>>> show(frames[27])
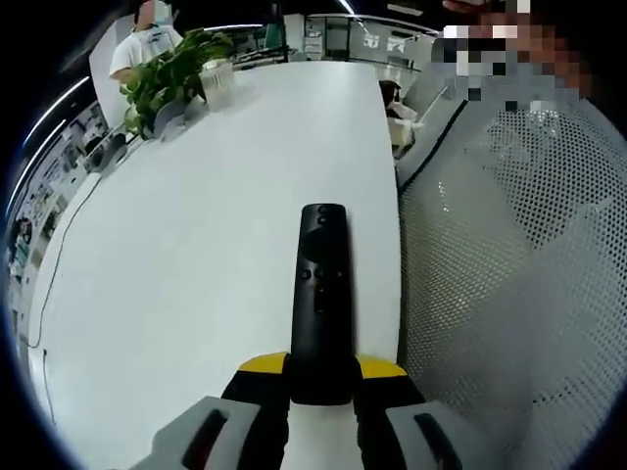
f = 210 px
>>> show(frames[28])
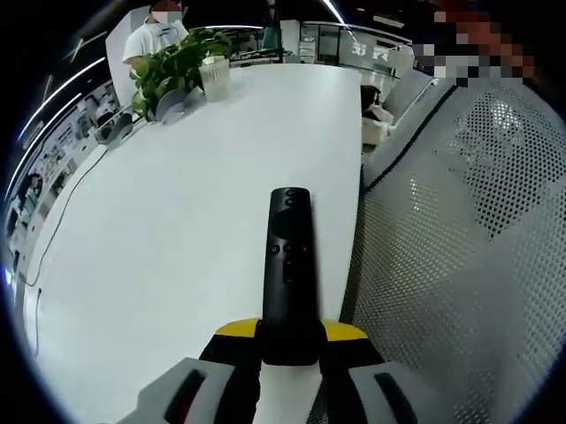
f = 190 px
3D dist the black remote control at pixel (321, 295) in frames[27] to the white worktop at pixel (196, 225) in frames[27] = 16 cm
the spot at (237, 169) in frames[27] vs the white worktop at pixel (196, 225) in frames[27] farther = the spot at (237, 169) in frames[27]
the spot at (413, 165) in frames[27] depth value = 20 cm
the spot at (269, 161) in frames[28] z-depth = 23 cm
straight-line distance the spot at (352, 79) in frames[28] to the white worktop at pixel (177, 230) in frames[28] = 82 cm
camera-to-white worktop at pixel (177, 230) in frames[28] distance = 17 cm
